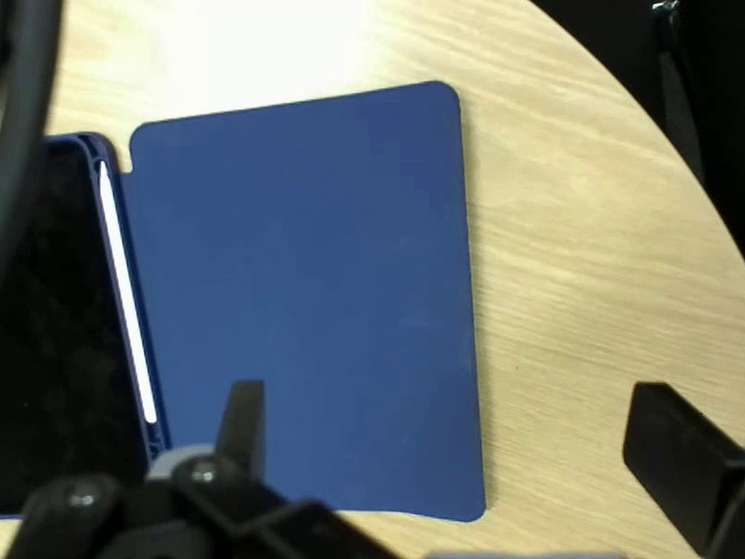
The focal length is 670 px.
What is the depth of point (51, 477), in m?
0.47
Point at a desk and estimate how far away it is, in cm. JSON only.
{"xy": [577, 274], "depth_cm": 38.0}
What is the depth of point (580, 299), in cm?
38.6
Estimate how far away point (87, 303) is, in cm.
41.5
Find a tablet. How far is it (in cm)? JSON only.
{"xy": [36, 367], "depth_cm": 44.7}
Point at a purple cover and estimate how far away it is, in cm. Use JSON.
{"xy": [303, 301], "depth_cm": 39.6}
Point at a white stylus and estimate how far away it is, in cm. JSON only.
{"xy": [125, 292], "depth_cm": 40.3}
